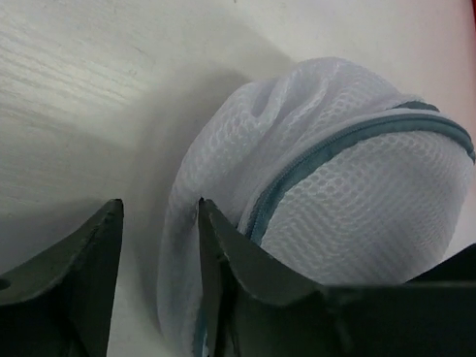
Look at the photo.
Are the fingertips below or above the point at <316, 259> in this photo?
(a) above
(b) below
a
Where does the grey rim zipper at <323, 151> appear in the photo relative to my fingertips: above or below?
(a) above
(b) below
a
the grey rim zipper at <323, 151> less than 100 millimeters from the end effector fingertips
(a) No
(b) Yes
b
